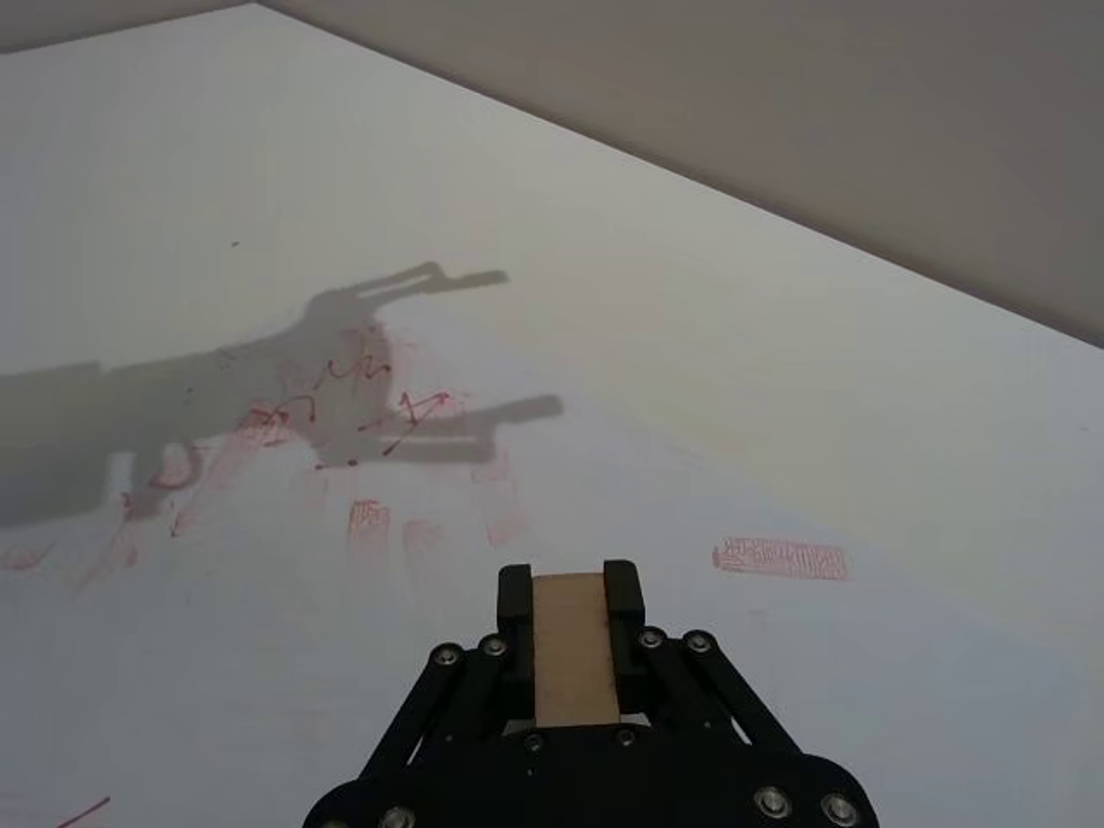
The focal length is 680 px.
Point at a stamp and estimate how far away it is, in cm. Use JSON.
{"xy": [573, 652], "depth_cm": 14.8}
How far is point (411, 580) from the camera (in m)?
0.20
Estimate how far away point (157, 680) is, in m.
0.19
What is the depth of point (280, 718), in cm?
18.2
